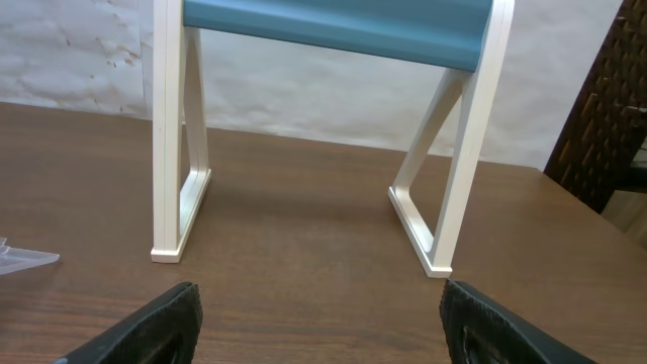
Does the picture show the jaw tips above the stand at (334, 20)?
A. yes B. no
B
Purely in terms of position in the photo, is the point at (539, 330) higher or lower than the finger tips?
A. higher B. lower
B
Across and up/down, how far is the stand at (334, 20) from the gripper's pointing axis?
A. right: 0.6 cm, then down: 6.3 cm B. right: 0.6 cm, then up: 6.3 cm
B
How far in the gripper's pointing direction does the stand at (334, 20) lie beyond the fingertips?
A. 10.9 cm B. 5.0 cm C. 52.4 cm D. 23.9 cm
D
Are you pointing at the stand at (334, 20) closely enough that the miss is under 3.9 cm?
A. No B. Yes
A
